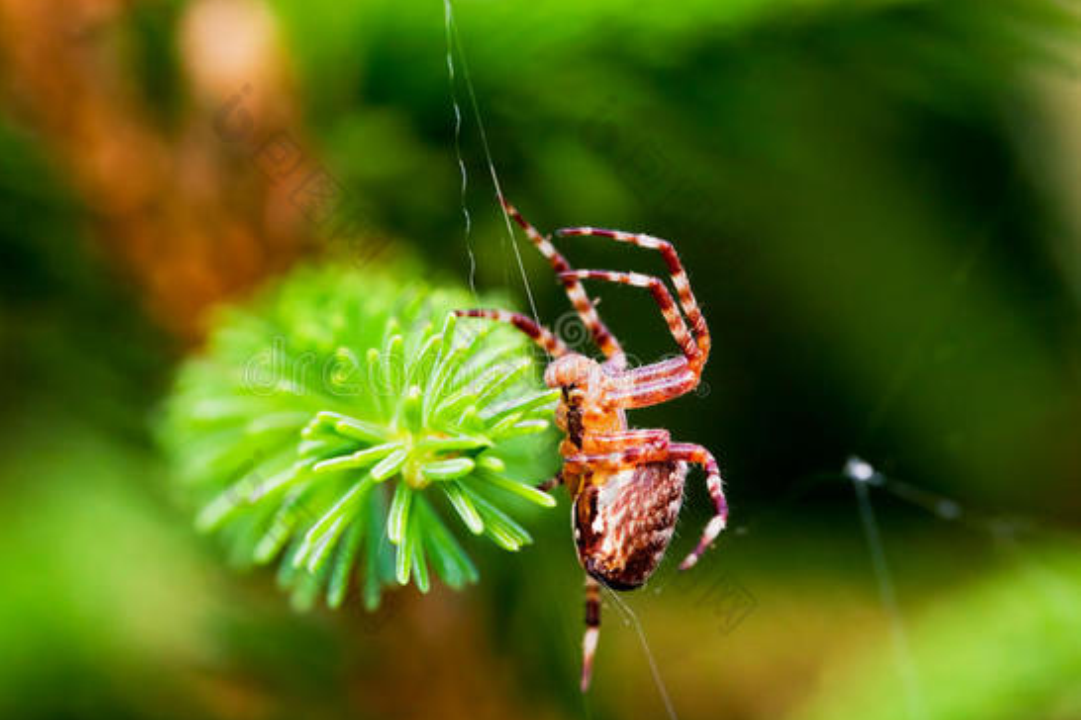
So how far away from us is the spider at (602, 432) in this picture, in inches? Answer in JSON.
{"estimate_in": 3.3}
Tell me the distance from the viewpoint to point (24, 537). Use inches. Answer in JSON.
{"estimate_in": 3.9}
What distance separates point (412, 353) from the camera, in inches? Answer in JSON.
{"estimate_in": 2.7}
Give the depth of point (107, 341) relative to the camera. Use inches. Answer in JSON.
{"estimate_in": 4.0}
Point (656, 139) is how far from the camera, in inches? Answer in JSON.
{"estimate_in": 3.9}
